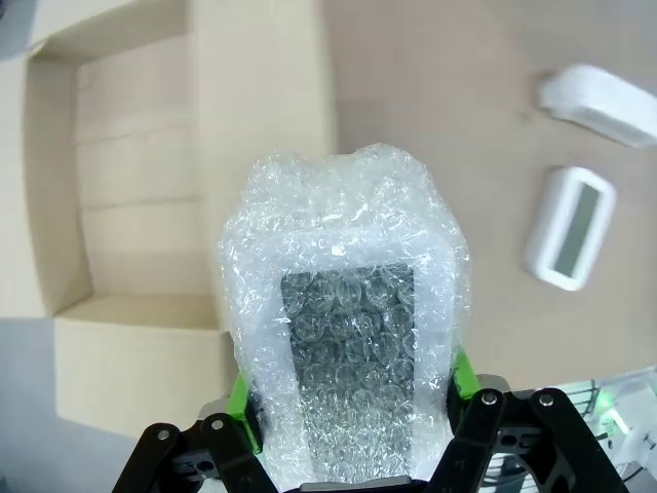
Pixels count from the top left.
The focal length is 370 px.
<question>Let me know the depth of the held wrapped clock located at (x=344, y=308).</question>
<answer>0.105 metres</answer>
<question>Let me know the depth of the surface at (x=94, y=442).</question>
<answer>0.708 metres</answer>
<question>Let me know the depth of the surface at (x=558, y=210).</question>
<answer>0.343 metres</answer>
